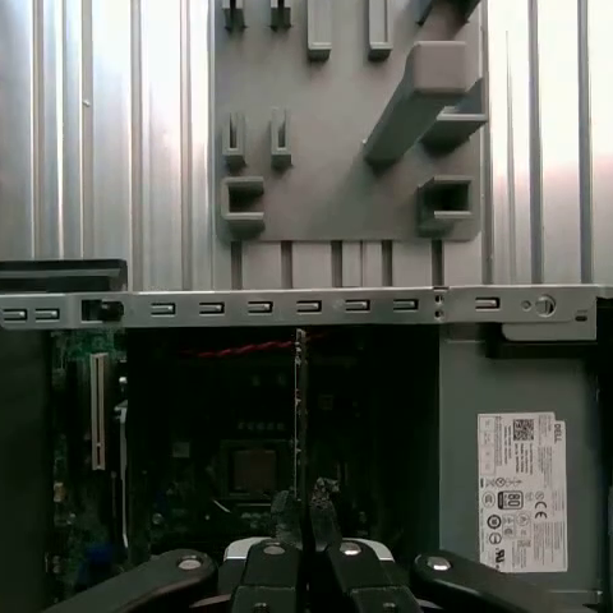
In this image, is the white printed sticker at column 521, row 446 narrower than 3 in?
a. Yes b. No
a
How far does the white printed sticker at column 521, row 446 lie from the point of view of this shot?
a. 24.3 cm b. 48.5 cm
a
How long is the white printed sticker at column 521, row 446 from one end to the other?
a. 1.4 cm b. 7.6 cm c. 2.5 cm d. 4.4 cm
b
